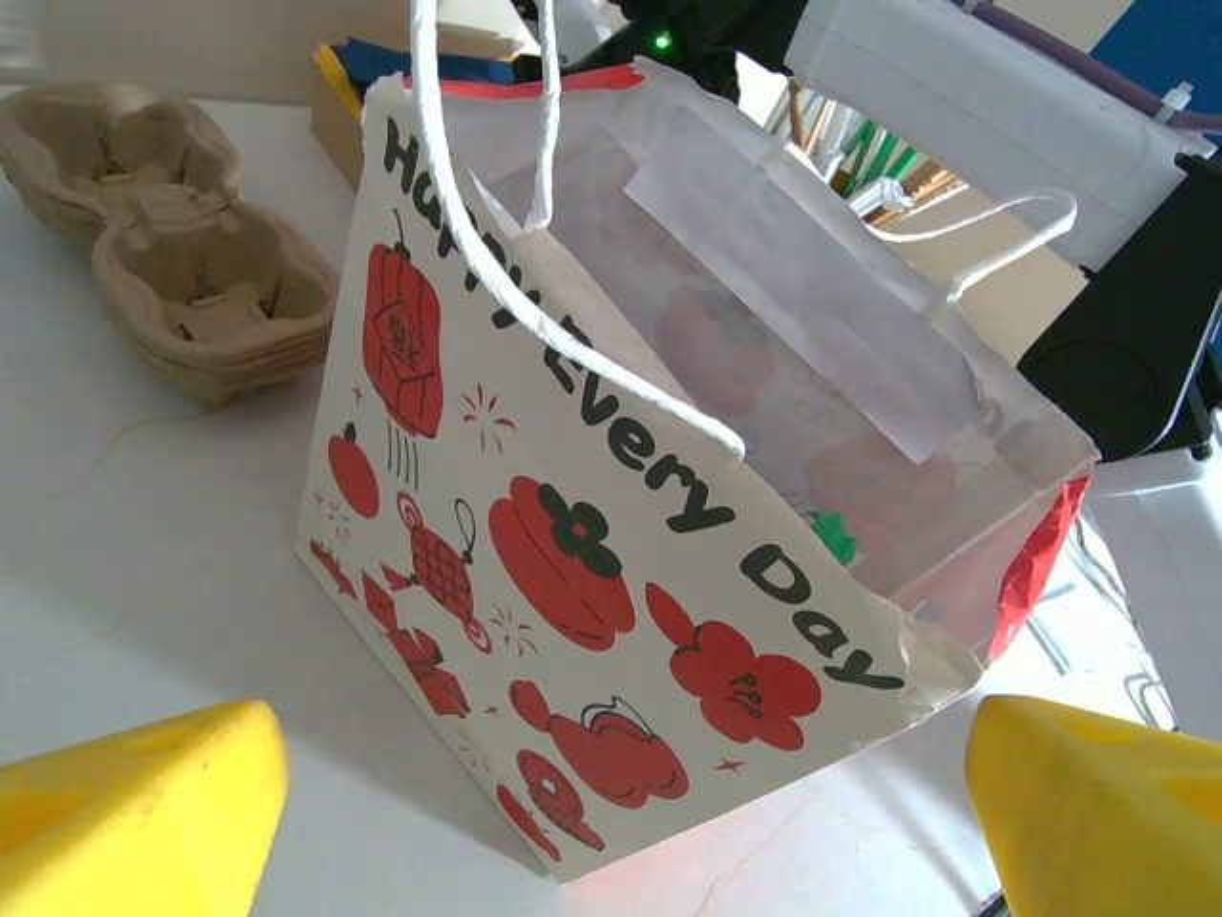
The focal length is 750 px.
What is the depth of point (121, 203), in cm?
38.7
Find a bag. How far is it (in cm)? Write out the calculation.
Pixel: (634, 640)
Edges: (357, 202), (897, 732)
Size in the image = √((897 − 357)² + (732 − 202)²) = 757 px
Actual size ≈ 20.1 cm
Distance from the camera = focal length × actual size ÷ size in the image = 750 × 20.1 ÷ 757 = 19.9 cm
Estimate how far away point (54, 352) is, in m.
0.395
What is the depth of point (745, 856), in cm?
37.8
